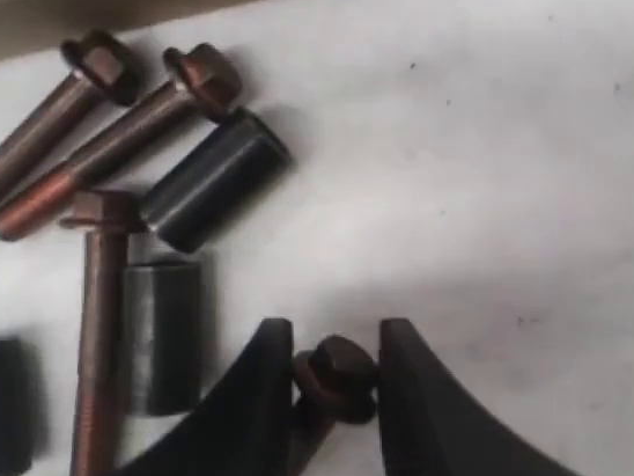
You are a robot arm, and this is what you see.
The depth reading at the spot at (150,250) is 15 centimetres.
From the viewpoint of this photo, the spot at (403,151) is 14 centimetres away.
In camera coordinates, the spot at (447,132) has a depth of 14 centimetres.
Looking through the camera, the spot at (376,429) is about 14 centimetres away.
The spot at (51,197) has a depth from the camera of 14 centimetres.
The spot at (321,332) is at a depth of 14 centimetres.
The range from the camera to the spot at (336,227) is 14 centimetres.
